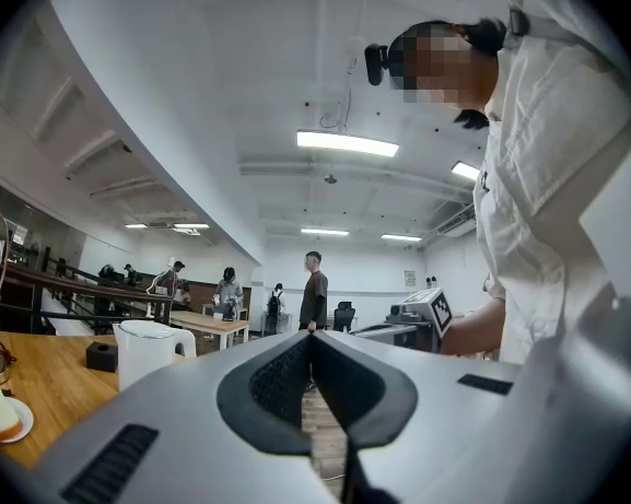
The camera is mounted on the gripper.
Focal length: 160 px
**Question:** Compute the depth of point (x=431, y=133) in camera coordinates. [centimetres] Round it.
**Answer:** 211 centimetres

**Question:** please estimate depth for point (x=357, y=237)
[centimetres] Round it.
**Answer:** 523 centimetres

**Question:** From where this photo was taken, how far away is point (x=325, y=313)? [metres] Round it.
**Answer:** 2.03 metres

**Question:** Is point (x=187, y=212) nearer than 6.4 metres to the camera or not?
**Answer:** Yes

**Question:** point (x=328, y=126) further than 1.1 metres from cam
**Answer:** Yes

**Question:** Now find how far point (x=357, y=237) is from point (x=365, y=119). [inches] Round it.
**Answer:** 140 inches

